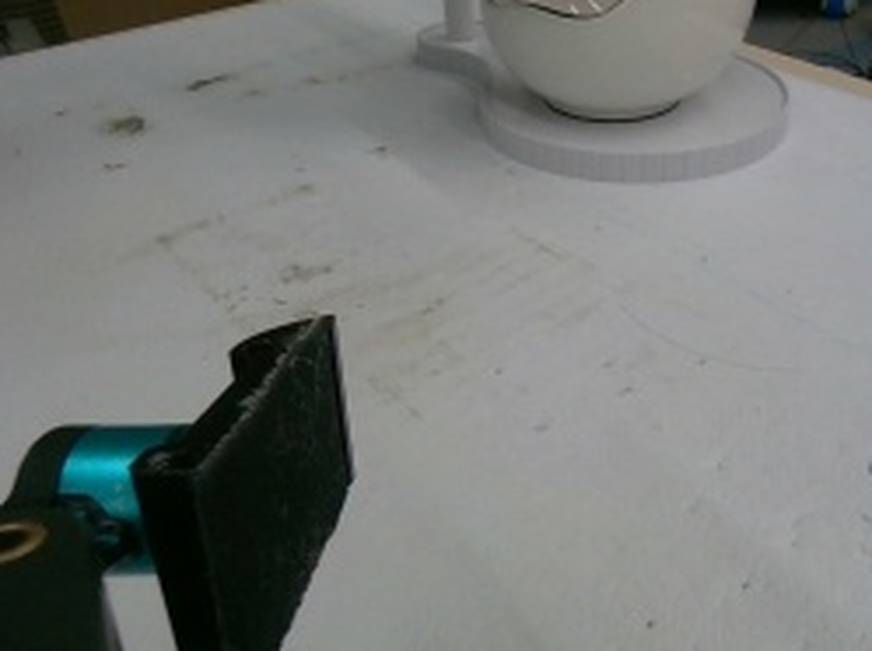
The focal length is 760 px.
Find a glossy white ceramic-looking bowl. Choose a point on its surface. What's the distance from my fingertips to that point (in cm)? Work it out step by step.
Where the fingertips would meet: pixel (612, 449), depth ≈ 11.2 cm
Glossy white ceramic-looking bowl: pixel (611, 47), depth ≈ 33.6 cm
Ahead = object depth - fingertip depth = 33.6 - 11.2 = 22.4 cm
Right of the fingertips ≈ 1.7 cm
Down from the fingertips ≈ -16.5 cm
Straight-line distance = √(ahead² + right² + down²) = √(22.4² + 1.7² + (-16.5)²) = 27.9 cm
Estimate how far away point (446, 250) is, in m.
0.322
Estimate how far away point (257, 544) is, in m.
0.082
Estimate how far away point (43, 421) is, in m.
0.249
